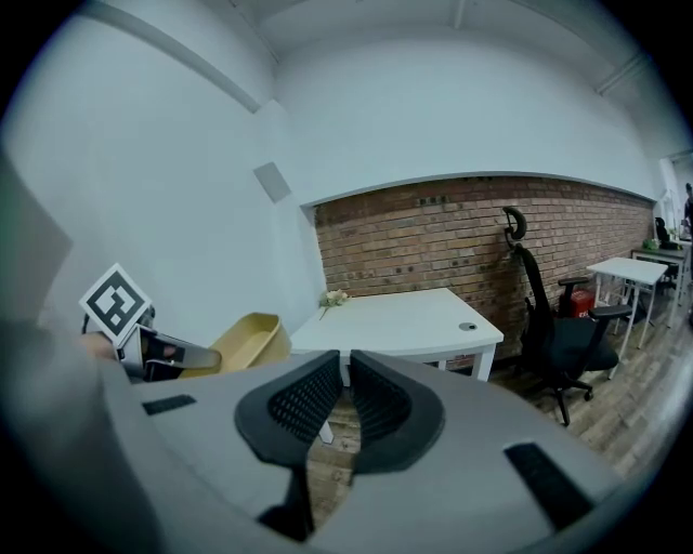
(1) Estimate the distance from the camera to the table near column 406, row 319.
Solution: 66.0 cm
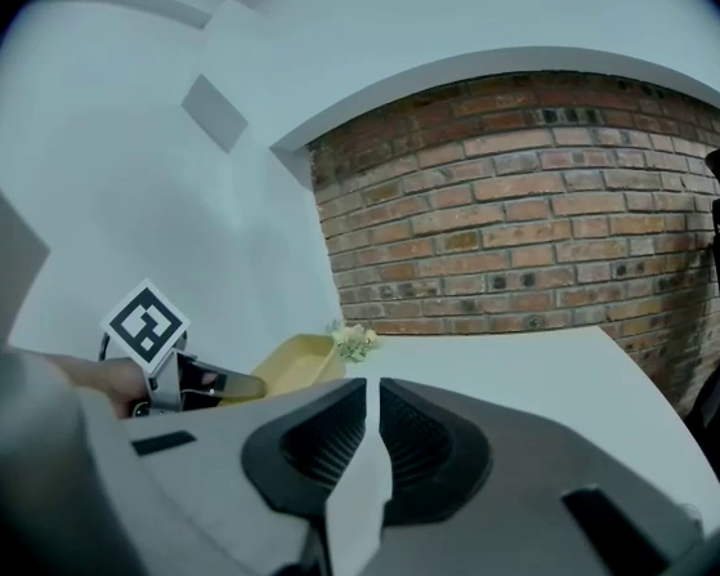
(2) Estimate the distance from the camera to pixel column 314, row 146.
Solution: 57.2 cm
